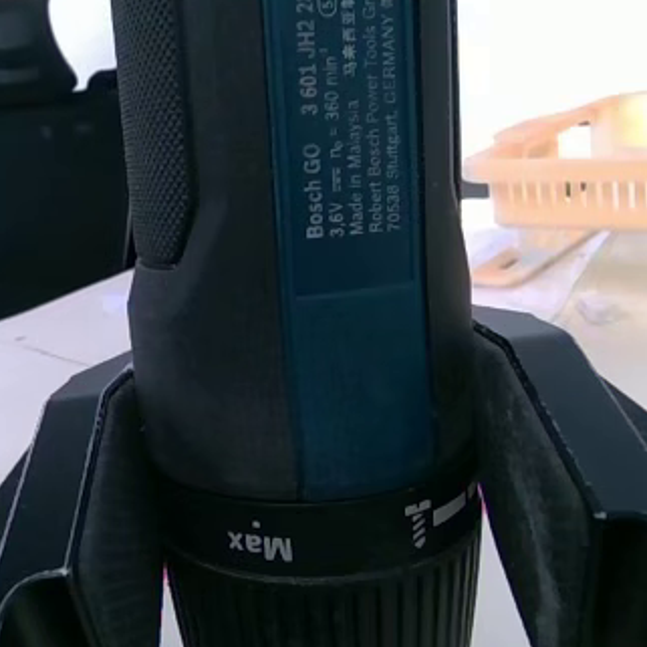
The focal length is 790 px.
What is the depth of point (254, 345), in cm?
7.3
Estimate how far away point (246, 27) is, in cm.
6.5
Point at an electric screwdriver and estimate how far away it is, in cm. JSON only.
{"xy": [283, 9], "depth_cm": 6.5}
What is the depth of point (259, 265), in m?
0.070
